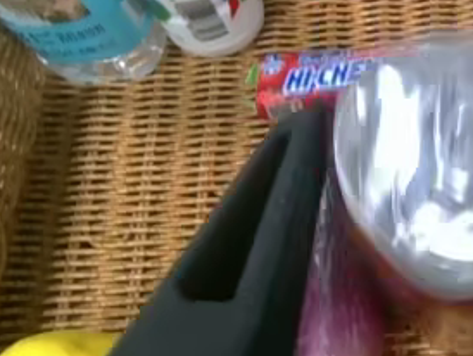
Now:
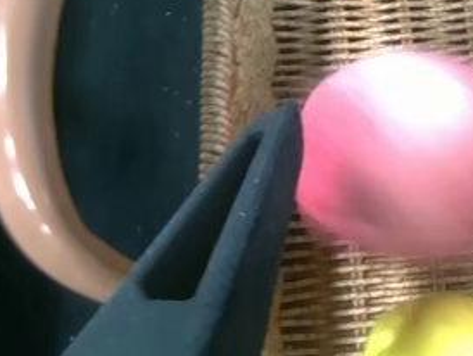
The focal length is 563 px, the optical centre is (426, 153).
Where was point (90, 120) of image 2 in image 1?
out of view
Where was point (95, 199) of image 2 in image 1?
out of view
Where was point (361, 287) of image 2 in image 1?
hidden
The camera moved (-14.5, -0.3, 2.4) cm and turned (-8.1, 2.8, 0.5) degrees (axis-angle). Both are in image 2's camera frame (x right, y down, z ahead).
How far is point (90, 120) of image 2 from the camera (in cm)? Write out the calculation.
In image 1: out of view, so can't triangulate
Depth ≈ 23.8 cm
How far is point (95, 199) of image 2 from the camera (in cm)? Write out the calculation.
In image 1: out of view, so can't triangulate
Depth ≈ 23.0 cm
